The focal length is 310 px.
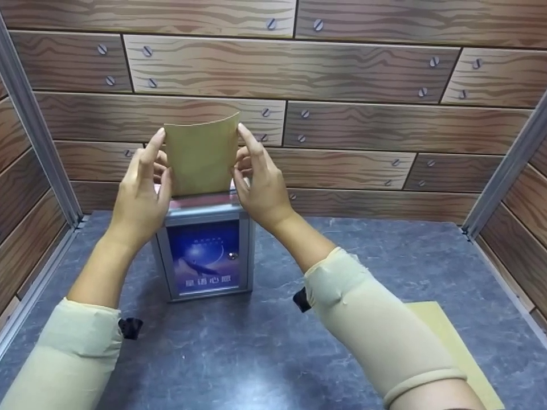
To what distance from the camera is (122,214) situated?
0.42m

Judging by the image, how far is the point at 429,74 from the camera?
0.70m

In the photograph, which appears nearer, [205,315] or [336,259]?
[336,259]

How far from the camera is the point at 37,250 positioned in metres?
0.76

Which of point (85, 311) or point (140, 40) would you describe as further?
point (140, 40)

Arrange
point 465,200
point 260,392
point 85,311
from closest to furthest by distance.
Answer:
point 85,311, point 260,392, point 465,200

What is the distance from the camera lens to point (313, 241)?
468 millimetres

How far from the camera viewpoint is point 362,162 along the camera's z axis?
838 millimetres

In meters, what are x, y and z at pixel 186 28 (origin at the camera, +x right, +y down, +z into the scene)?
(-0.174, -0.355, 0.603)

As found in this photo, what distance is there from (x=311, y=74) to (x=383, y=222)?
50.4 centimetres

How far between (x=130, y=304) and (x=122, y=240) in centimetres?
33.4

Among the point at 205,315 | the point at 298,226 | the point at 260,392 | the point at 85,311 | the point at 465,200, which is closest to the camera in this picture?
the point at 85,311

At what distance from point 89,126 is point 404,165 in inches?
32.26

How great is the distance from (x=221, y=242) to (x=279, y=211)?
0.17m

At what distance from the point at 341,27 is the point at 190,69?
12.77 inches

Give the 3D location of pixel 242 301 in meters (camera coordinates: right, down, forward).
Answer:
(-0.071, 0.220, 0.709)

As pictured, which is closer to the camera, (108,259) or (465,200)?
(108,259)

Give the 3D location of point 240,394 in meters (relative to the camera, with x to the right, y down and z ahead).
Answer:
(-0.060, 0.343, 0.565)

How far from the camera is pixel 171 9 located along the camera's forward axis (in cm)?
58.5

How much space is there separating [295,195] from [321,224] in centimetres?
11.9

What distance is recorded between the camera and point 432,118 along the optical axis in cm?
77.2

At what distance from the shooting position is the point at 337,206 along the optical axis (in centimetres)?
92.8

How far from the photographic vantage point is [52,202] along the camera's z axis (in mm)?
812
